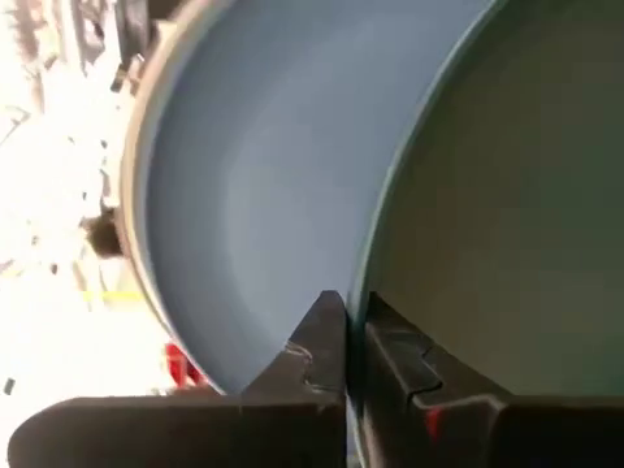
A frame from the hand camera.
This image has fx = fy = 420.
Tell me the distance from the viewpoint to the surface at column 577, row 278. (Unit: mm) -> Its depth is about 134 millimeters.
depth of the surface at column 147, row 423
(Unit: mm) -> I'd say 36 millimeters.
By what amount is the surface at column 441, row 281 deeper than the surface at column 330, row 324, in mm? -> Something like 36 millimeters.
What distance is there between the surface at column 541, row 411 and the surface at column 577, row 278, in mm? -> 119 millimeters
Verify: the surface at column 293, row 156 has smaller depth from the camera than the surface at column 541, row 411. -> no
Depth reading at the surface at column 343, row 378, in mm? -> Somewhere near 64 millimeters.
